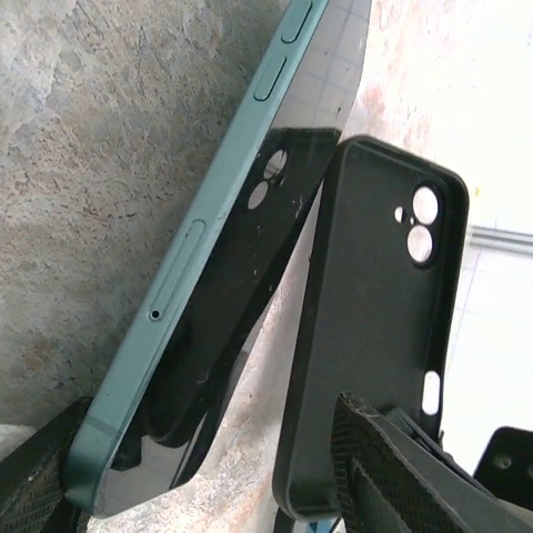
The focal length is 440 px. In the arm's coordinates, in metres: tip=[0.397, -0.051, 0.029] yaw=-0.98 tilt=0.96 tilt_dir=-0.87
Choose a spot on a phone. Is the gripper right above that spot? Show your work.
Phone: pixel (189, 267)
Going straight down, the gripper lands at: (138, 381)
Error right in the picture ≈ -0.002 m
Error up in the picture ≈ 0.036 m
Picture right, in the arm's axes = (cos(yaw), sin(yaw)) = (cos(-0.98), sin(-0.98)) = (0.557, -0.830)
Picture up, in the arm's axes = (-sin(yaw), cos(yaw)) = (0.830, 0.557)
Move = error right × picture right + error up × picture up = -0.002 × (0.557, -0.830) + 0.036 × (0.830, 0.557) = (0.029, 0.022) m
New position = tip + move = (0.397, -0.051) + (0.029, 0.022) = (0.426, -0.029) m
Distance to move = √(0.029² + 0.022²) = 0.036 m
Lined up (within 0.02 m)? 0.036 ≥ 0.02, so no
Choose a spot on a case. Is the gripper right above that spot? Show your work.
Case: pixel (378, 289)
Going straight down, the gripper lands at: (138, 381)
Error right in the picture ≈ 0.108 m
Error up in the picture ≈ -0.008 m (measured in the arm's xy plane; from this camera angle, the point appears above the landing spot)
Picture right, in the arm's axes = (cos(yaw), sin(yaw)) = (cos(-0.98), sin(-0.98)) = (0.557, -0.830)
Picture up, in the arm's axes = (-sin(yaw), cos(yaw)) = (0.830, 0.557)
Move = error right × picture right + error up × picture up = 0.108 × (0.557, -0.830) + (-0.008) × (0.830, 0.557) = (0.054, -0.094) m
New position = tip + move = (0.397, -0.051) + (0.054, -0.094) = (0.451, -0.145) m
Distance to move = √(0.054² + (-0.094)²) = 0.108 m
Lined up (within 0.02 m)? 0.108 ≥ 0.02, so no
